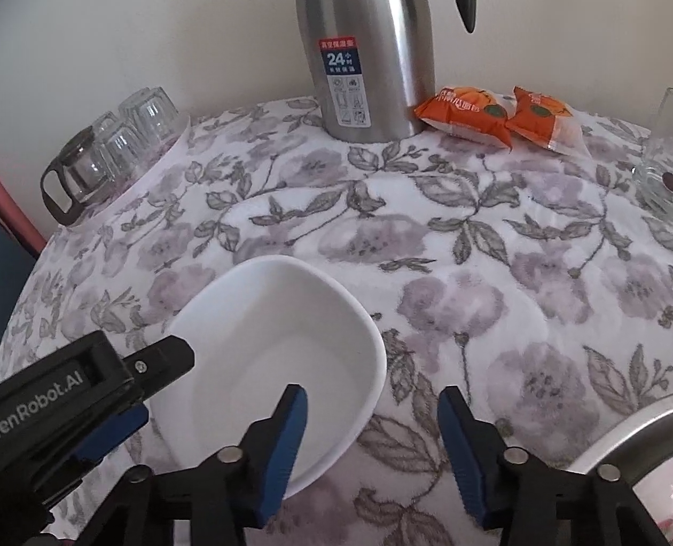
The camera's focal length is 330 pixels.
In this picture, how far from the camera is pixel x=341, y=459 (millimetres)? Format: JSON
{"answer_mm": 158}
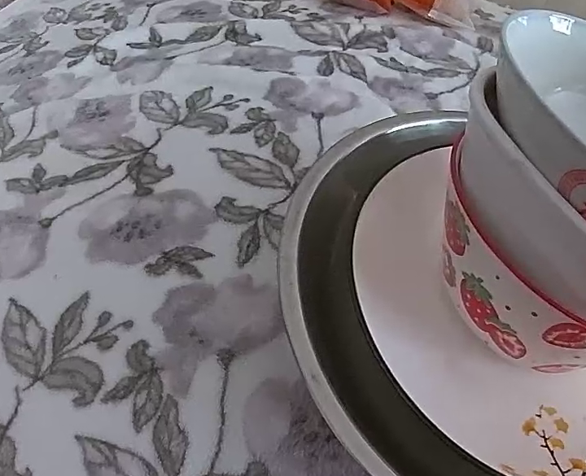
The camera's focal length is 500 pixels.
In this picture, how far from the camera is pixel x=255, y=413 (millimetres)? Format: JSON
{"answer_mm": 214}
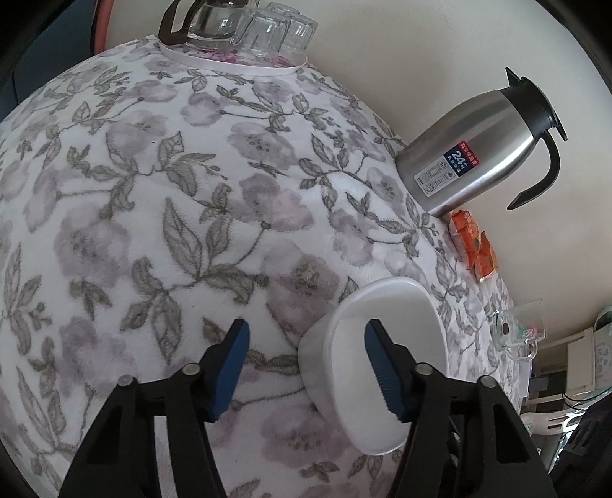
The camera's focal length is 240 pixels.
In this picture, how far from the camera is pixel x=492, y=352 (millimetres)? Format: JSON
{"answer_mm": 306}
